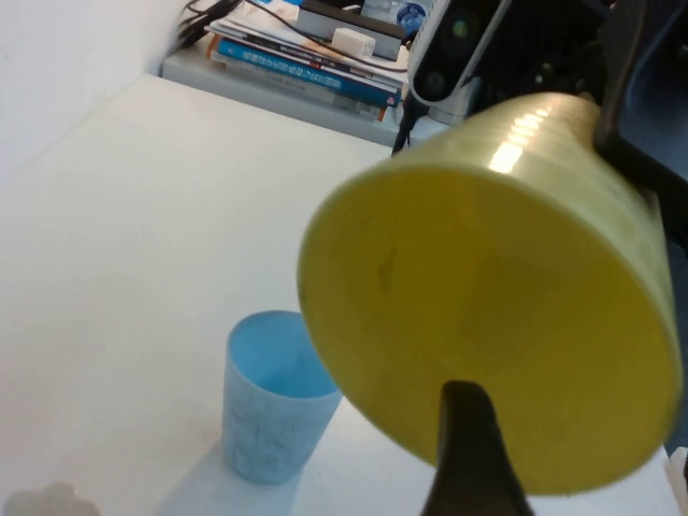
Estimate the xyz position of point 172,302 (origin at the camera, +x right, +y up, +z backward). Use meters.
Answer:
(-0.151, -0.033, -0.586)

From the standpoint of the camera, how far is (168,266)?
63.3 centimetres

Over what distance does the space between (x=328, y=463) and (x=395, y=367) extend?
328 mm

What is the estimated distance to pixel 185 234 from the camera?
687 mm

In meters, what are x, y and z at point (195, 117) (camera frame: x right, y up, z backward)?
(-0.215, 0.221, -0.968)

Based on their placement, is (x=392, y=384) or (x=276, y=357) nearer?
(x=392, y=384)

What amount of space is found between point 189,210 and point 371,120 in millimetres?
592

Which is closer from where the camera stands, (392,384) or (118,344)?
(392,384)

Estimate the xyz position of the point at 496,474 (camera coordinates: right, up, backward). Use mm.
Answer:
(19, -26, -80)

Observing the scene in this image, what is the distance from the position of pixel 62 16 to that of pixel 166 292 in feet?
1.259

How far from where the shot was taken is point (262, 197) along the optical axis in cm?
79.8

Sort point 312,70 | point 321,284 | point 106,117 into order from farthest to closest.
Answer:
point 312,70 > point 106,117 > point 321,284

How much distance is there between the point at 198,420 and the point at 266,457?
74 millimetres

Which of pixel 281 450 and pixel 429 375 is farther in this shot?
pixel 281 450

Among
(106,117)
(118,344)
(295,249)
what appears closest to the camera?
(118,344)

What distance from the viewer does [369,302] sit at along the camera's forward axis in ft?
0.530

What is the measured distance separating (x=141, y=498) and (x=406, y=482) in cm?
18.3

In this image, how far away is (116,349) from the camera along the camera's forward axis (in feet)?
1.711

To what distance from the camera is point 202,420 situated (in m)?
0.478

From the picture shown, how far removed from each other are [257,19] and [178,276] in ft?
3.114

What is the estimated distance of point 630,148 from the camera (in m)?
0.167

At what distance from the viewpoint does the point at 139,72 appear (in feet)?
3.543

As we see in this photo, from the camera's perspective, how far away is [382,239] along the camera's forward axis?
156mm
